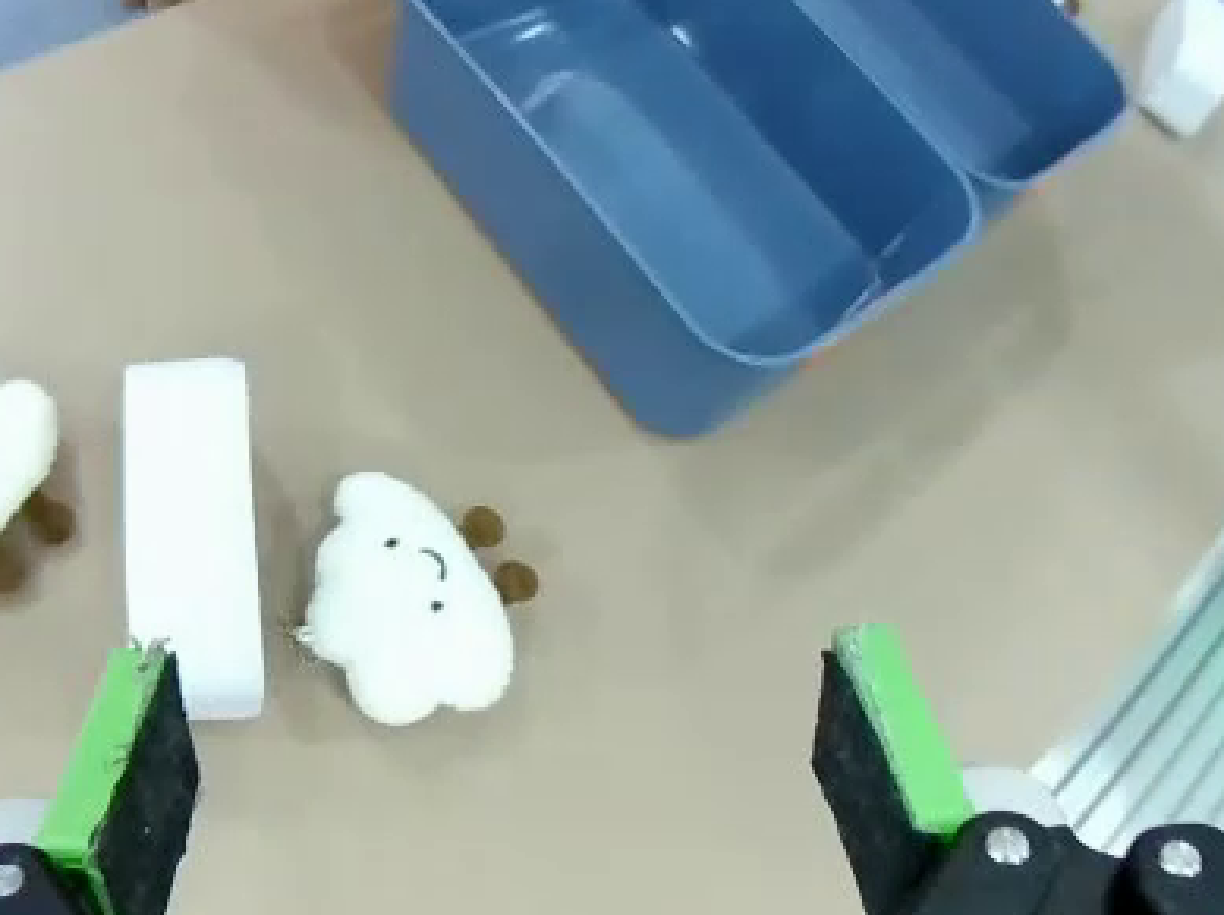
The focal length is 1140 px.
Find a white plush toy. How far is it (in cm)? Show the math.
Location: (407, 614)
Opposite edges: (330, 528), (484, 707)
Size in the image = sqrt((484 - 330)^2 + (707 - 528)^2) = 236 px
Actual size ≈ 9.5 cm
Depth = focal length * actual size / size in the image = 1140 * 9.5 / 236 = 45.9 cm
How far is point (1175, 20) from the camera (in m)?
0.773
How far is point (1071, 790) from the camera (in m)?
0.665
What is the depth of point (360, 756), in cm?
44.6
